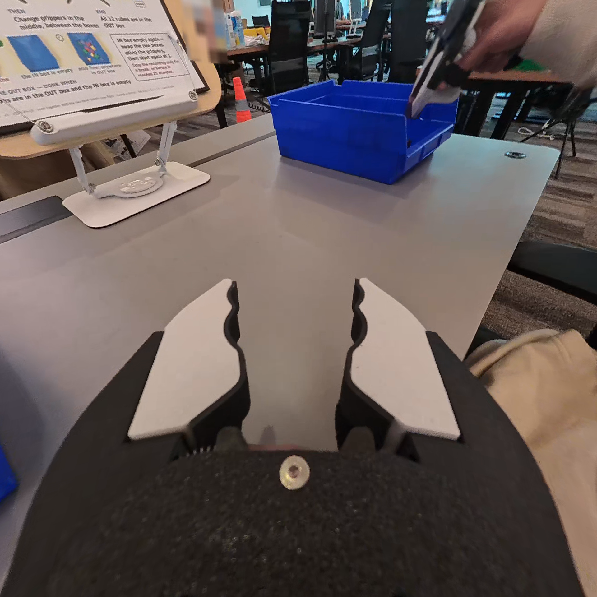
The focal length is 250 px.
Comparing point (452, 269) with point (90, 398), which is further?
point (452, 269)

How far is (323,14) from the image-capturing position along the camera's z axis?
259.5 centimetres

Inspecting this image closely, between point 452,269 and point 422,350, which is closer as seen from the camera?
point 422,350

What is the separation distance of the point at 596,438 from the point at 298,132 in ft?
1.881

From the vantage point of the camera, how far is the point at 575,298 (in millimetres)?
1151

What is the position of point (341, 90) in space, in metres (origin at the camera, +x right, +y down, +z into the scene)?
(0.098, -0.472, 0.570)

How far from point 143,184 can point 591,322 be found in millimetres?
1676

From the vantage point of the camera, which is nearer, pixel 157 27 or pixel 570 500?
pixel 570 500

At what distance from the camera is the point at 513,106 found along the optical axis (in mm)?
1908

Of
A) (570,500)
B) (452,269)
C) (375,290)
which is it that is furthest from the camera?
(452,269)

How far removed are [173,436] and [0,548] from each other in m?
0.205

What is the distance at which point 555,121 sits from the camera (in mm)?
1964

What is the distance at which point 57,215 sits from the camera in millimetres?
423

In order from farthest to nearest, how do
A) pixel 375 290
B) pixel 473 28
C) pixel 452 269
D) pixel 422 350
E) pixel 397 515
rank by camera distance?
pixel 473 28 → pixel 452 269 → pixel 375 290 → pixel 422 350 → pixel 397 515

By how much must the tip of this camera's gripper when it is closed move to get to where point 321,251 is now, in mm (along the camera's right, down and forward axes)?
(31, -50, 173)

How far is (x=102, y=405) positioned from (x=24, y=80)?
421 mm

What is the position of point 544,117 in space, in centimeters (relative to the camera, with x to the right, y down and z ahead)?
(269.2, -198.4, 274.3)

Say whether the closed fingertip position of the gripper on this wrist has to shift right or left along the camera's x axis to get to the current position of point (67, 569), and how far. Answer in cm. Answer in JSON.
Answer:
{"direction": "left", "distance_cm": 3.4}

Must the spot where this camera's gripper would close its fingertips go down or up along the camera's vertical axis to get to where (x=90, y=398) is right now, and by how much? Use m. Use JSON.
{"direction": "down", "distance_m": 0.092}

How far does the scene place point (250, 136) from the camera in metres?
0.661

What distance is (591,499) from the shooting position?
188 millimetres

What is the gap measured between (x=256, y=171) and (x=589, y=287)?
53.9 cm

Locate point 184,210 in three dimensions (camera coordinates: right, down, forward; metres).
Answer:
(-0.187, -0.144, 0.410)

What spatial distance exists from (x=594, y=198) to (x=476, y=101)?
116.7cm

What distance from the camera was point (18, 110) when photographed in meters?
0.273

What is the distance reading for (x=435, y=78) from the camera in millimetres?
381

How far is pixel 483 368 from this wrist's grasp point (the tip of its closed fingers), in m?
0.289
